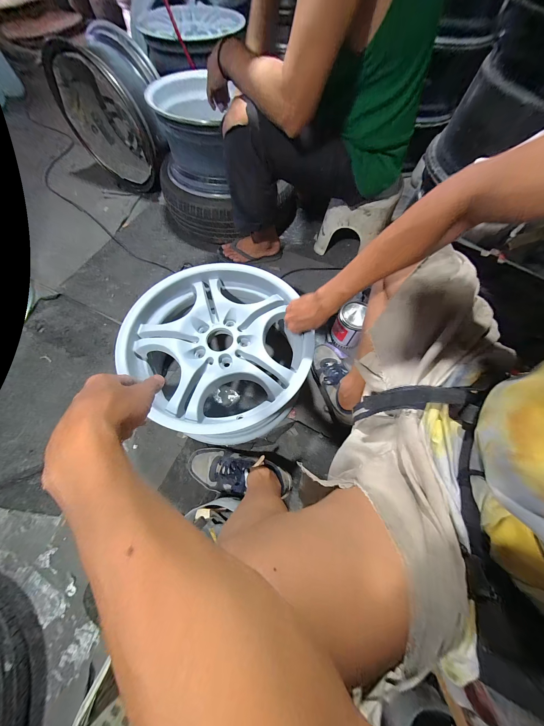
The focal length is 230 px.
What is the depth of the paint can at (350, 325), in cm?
74.0
